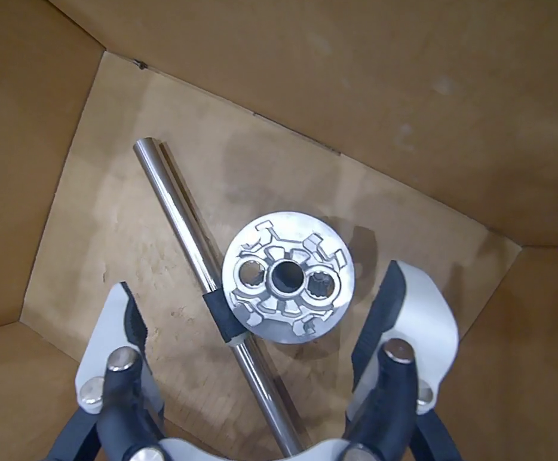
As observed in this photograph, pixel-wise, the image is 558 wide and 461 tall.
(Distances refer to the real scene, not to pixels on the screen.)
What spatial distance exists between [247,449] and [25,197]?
0.759 ft

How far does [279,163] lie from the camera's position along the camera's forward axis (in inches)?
7.22

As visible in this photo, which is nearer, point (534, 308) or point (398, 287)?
point (398, 287)

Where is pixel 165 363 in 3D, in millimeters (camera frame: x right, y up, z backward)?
(-84, -99, -197)

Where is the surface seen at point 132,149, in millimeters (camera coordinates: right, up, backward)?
(-93, 49, -181)

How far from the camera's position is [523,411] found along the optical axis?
0.111m

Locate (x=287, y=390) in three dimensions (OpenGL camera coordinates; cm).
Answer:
(0.4, -10.9, -18.3)

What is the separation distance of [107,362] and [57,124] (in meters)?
0.181

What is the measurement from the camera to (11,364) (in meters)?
0.173

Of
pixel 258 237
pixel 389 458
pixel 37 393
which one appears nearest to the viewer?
pixel 389 458

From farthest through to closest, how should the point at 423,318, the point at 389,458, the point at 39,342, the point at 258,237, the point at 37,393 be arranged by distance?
the point at 39,342, the point at 37,393, the point at 258,237, the point at 423,318, the point at 389,458

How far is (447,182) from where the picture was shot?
0.139 metres

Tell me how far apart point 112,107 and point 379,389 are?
22.7 centimetres

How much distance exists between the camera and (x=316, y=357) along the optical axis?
182 millimetres

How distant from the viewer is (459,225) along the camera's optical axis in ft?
0.556

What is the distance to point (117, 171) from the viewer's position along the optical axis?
199mm

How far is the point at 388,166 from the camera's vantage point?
0.160m

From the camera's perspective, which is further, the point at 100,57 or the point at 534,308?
the point at 100,57

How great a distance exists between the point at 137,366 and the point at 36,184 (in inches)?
7.12

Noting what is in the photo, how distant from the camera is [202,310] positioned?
0.192 m

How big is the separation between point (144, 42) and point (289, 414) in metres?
0.235

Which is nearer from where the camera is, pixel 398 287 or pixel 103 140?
pixel 398 287

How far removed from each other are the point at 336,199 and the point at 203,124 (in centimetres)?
9.8
